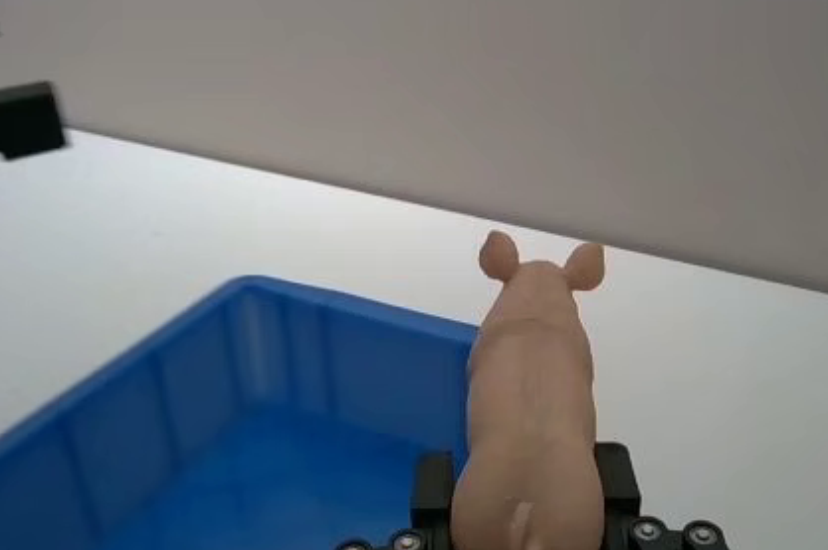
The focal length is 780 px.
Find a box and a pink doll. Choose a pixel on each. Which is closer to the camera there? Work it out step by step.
Box: pixel (169, 374), depth: about 34.0 cm
Pink doll: pixel (533, 434), depth: about 15.2 cm
Comparison: 15.2 < 34.0
Closer to the camera: pink doll
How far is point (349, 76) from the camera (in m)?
0.602
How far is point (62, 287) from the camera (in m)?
0.508
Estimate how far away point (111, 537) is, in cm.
32.2
